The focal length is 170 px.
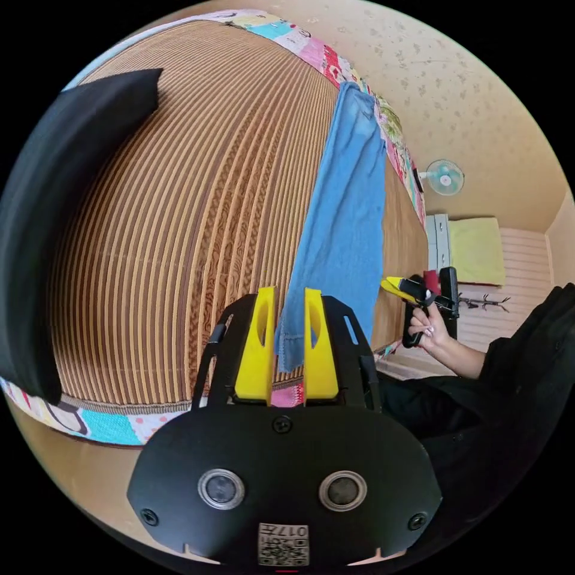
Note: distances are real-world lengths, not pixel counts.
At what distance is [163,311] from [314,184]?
25.6cm

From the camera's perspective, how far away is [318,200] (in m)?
0.23

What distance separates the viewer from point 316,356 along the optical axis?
0.08m

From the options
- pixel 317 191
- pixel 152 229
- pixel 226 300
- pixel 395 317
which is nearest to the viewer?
pixel 152 229

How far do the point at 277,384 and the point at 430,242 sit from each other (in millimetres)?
2413

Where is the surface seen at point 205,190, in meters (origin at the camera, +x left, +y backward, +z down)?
(0.082, -0.133, -0.100)

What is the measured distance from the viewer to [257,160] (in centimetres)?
16.4

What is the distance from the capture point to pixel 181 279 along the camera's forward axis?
130 millimetres

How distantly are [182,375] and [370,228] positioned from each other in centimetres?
40.1

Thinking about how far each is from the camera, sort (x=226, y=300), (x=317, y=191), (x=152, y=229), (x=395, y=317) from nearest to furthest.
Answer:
(x=152, y=229), (x=226, y=300), (x=317, y=191), (x=395, y=317)

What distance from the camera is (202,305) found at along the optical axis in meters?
0.14

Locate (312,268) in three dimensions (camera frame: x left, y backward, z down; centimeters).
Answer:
(-3.0, -22.4, -3.5)

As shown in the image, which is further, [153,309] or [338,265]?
[338,265]

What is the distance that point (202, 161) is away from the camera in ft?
0.41

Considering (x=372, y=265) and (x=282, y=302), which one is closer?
(x=282, y=302)

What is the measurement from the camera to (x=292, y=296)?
8.16 inches

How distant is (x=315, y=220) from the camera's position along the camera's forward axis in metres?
0.22

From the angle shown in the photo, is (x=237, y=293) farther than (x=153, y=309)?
Yes

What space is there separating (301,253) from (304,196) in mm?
84

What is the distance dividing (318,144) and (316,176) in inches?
3.04

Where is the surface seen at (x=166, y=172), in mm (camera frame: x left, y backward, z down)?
(113, -105, -111)

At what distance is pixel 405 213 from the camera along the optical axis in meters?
0.60

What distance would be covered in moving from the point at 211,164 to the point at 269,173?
0.07 metres
